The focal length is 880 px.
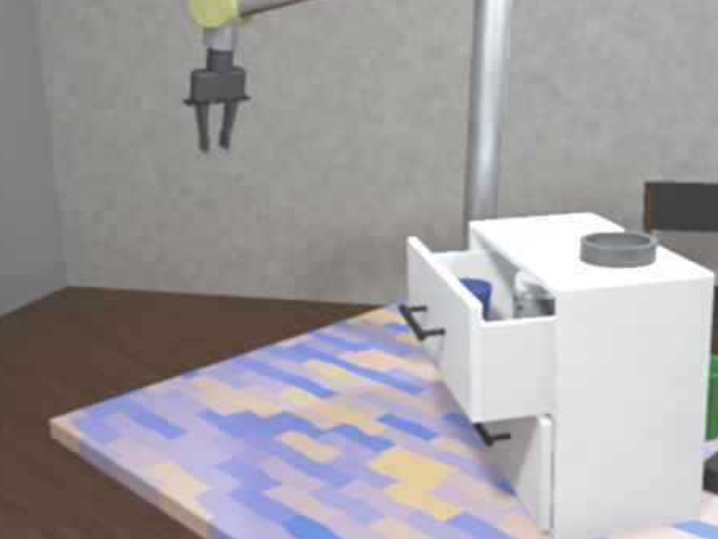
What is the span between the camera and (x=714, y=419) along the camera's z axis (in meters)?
1.182

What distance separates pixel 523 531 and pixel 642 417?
19.5 centimetres

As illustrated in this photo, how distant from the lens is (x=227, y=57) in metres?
1.484

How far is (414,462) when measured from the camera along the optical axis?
3.919ft

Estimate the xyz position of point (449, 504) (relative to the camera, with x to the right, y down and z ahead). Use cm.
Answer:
(11.2, 28.9, 108.5)

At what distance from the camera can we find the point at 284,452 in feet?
4.085

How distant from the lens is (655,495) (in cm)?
99.4

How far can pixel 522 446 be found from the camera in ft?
3.404

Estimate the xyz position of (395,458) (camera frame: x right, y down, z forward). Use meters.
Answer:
(0.051, 0.257, 1.206)

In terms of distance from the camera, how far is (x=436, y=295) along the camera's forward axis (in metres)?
1.057

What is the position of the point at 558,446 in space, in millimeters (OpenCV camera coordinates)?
(219, 195, 954)

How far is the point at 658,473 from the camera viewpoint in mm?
987

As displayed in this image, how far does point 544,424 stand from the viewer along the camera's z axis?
961 mm

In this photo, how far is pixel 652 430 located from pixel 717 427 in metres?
0.280
